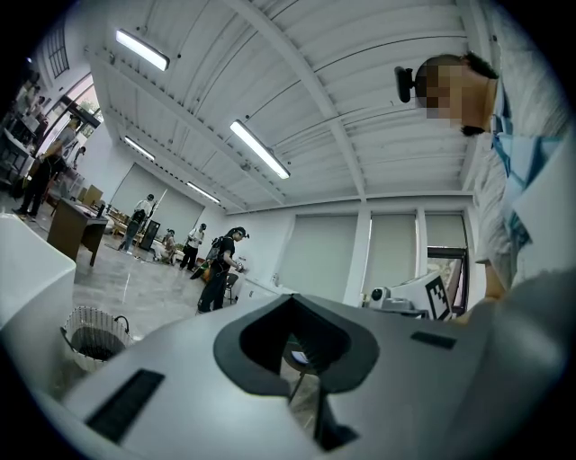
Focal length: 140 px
Determine the distance from the surface at (x=312, y=287) to the surface at (x=185, y=271). Looks like 12.6 feet.
i need the depth for the surface at (x=303, y=190) Its depth is about 10.0 feet.
How far is the surface at (x=184, y=311) from where the picture was taken? Somewhere near 5.2 feet.
In this image, which is closer: the surface at (x=223, y=119) or the surface at (x=185, y=271)? Going with the surface at (x=223, y=119).
Range to the surface at (x=312, y=287)? 7.9 feet or so.
